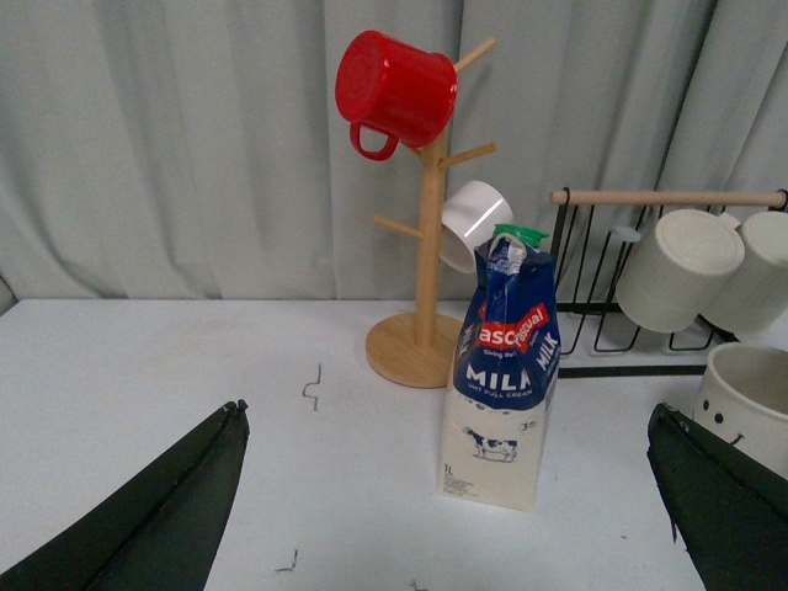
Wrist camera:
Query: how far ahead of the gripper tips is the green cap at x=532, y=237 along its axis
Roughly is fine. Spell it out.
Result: twenty centimetres
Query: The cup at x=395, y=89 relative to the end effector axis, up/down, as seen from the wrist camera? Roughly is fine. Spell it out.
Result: three centimetres up
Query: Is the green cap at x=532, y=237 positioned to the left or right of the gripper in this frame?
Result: right
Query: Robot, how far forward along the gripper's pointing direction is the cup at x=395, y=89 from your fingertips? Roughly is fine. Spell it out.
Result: thirty centimetres
